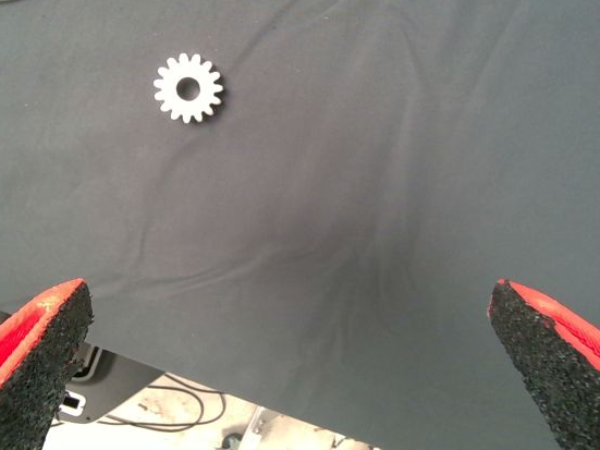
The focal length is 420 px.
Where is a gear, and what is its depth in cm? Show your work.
Position in the image: (182, 73)
Opposite edges: (185, 53), (191, 119)
Size in the image = sqrt((191 - 185)**2 + (119 - 53)**2) = 66 px
Actual size ~ 4.0 cm
Depth = focal length * actual size / size in the image = 420 * 4.0 / 66 = 25.5 cm
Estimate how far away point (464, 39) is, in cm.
27.5
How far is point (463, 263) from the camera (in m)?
0.312
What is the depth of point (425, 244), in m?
0.308
